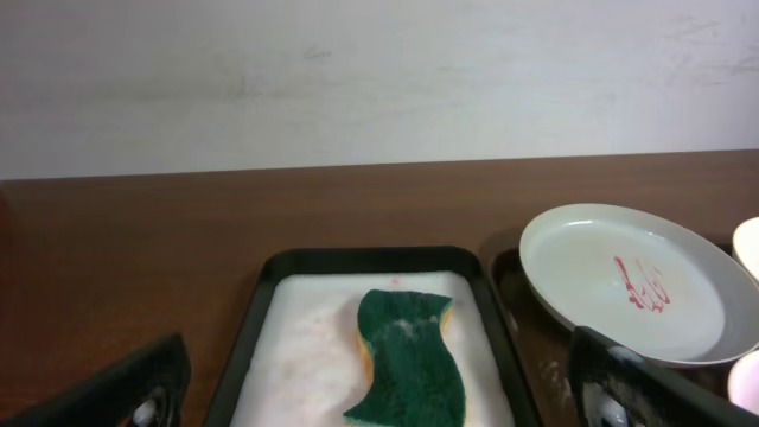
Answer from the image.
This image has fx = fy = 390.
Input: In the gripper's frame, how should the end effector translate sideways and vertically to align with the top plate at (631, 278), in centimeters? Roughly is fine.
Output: In the gripper's frame, pointing the fingers straight at the top plate at (631, 278) calls for a shift of 23 cm to the right and 14 cm down.
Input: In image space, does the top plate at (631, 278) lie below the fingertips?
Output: No.
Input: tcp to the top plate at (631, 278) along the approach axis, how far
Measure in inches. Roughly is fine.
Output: The approach-axis offset between the TCP and the top plate at (631, 278) is 9 in.
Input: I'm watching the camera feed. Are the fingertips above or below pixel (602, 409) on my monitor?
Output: In the picture, the fingertips are above pixel (602, 409).
